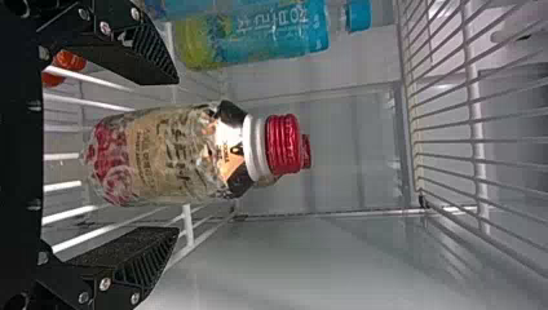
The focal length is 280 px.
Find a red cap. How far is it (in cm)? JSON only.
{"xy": [284, 146], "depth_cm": 17.0}
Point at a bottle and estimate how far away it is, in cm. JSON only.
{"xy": [172, 155], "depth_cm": 15.8}
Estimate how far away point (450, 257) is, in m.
0.235
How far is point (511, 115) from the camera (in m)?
0.189
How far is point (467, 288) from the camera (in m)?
0.184
